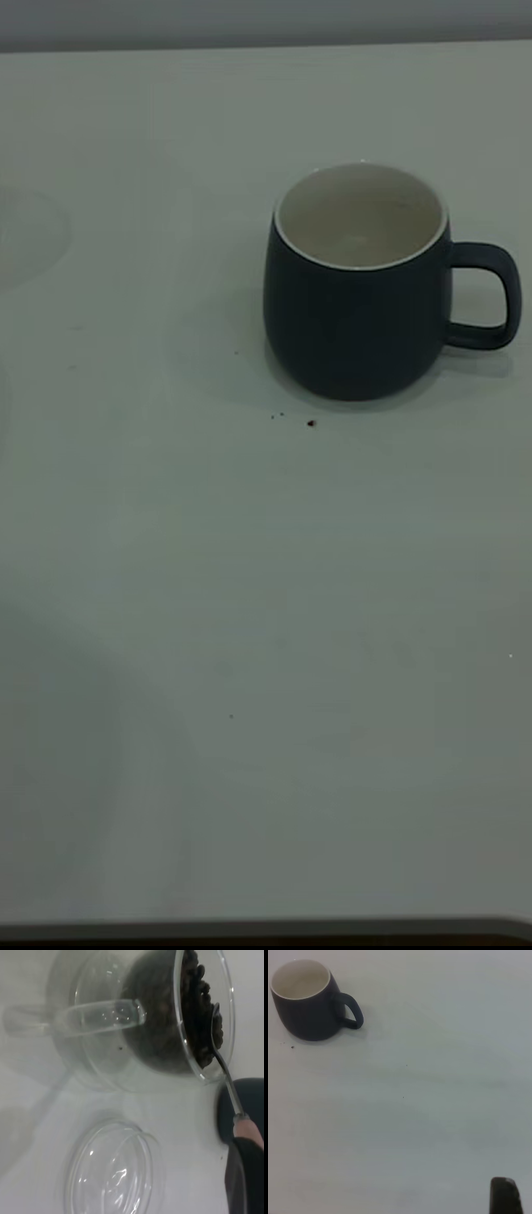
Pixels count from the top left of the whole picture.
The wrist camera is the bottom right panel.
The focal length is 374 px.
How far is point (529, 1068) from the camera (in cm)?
56.1
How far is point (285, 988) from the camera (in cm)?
53.3
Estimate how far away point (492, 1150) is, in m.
0.497
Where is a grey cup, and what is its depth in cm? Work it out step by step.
Pixel: (310, 999)
Edge pixels: (276, 1010), (339, 990)
Size in the image = sqrt((339 - 276)^2 + (1010 - 990)^2) = 66 px
True size: about 9.1 cm
Distance from the camera = focal length * true size / size in the image = 374 * 9.1 / 66 = 51.6 cm
